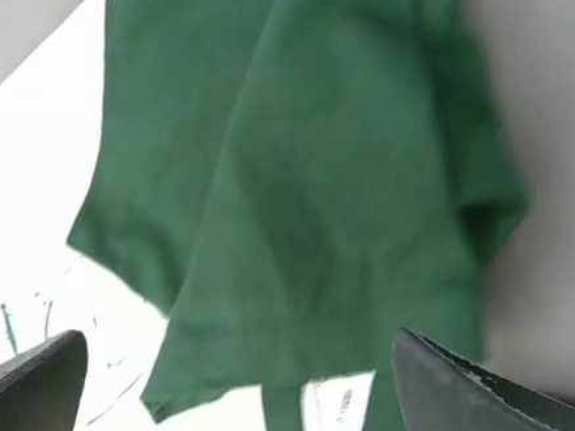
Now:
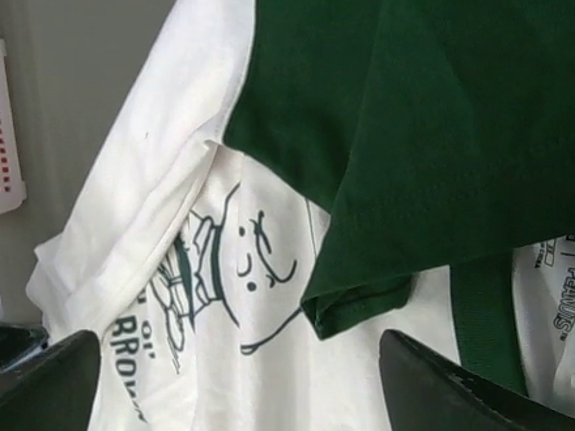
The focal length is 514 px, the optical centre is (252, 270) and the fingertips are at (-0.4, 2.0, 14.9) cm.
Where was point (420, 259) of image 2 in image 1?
[239, 381]
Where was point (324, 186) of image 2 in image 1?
[159, 297]
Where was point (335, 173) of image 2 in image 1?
[169, 288]
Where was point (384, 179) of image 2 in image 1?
[213, 313]
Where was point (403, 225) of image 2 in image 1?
[226, 353]
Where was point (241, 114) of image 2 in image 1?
[84, 220]
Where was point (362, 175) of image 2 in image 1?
[194, 306]
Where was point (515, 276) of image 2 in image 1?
[304, 397]
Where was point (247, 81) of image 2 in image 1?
[91, 192]
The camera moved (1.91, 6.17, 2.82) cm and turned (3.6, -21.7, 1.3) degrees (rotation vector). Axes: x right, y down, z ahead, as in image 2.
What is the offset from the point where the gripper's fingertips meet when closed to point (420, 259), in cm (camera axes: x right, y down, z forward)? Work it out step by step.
Same point in image 1: (239, 381)
Lens distortion: small
With the camera's turn undone = (239, 381) rotated by (-3.6, 21.7, -1.3) degrees = (446, 422)
Shift in y = 422 - 259 = 163 px
Pixels from centre = 422 - 270 = 152 px
Depth = (focal length * move down - pixels from centre * move ahead) / shift = (514 * 6.17 - 152 * 2.82) / 163 = (3171.38 - 428.64) / 163 = 2742.74 / 163 = 16.8 cm
Right of the camera = (x - centre x) * depth / focal length = (420 - 252) * 16.8 / 514 = 5.5 cm
Down from the camera = (y - centre y) * depth / focal length = (259 - 270) * 16.8 / 514 = -0.4 cm
From the fingertips = (right, down, depth) - fingertips = (5.5, -0.4, 16.8) - (-0.4, 2.0, 14.9) = (5.9, -2.4, 1.9) cm
If I closed now, would that point be between the fingertips? no
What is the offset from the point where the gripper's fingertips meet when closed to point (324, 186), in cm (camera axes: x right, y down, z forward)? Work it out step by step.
Same point in image 1: (159, 297)
Lens distortion: small
With the camera's turn undone = (159, 297) rotated by (-3.6, 21.7, -1.3) degrees = (357, 330)
Shift in y = 330 - 186 = 144 px
Pixels from centre = 330 - 270 = 60 px
Depth = (focal length * move down - pixels from centre * move ahead) / shift = (514 * 6.17 - 60 * 2.82) / 144 = (3171.38 - 169.2) / 144 = 3002.18 / 144 = 20.8 cm
Right of the camera = (x - centre x) * depth / focal length = (324 - 252) * 20.8 / 514 = 2.9 cm
Down from the camera = (y - centre y) * depth / focal length = (186 - 270) * 20.8 / 514 = -3.4 cm
From the fingertips = (right, down, depth) - fingertips = (2.9, -3.4, 20.8) - (-0.4, 2.0, 14.9) = (3.3, -5.4, 5.9) cm
If I closed now, would that point be between the fingertips? no
